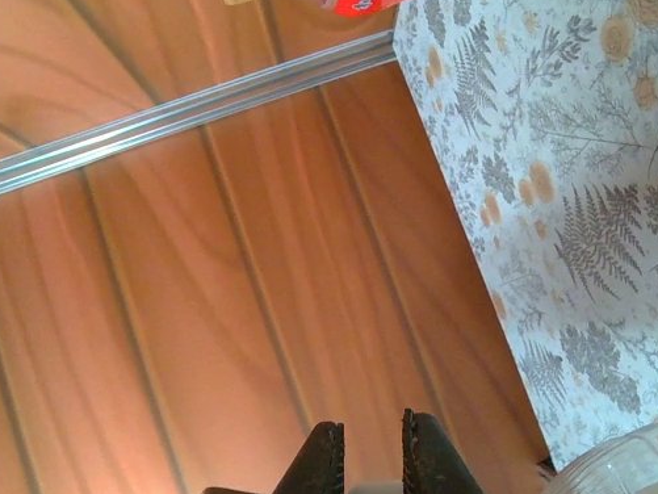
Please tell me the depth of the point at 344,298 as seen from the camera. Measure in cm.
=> 82.4cm from the camera.
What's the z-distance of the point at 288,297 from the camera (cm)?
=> I'd estimate 82.7cm.
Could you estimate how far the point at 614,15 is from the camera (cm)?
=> Close to 30.5cm.
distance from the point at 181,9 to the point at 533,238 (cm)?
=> Roughly 50.5cm.
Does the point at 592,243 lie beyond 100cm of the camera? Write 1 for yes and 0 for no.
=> 0
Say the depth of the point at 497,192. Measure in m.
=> Maybe 0.590m.
